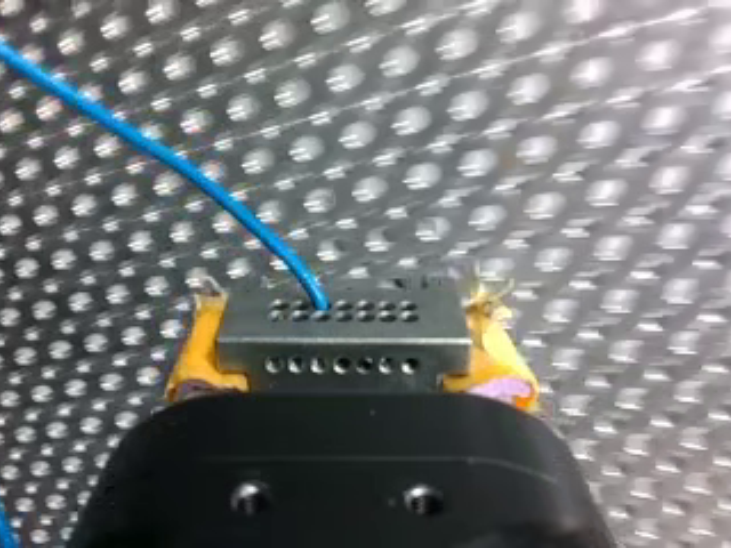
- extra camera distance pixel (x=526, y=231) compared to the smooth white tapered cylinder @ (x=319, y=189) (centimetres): smooth white tapered cylinder not found
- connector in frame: yep
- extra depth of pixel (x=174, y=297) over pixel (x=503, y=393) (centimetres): 17.1
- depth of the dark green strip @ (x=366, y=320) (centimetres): not in frame
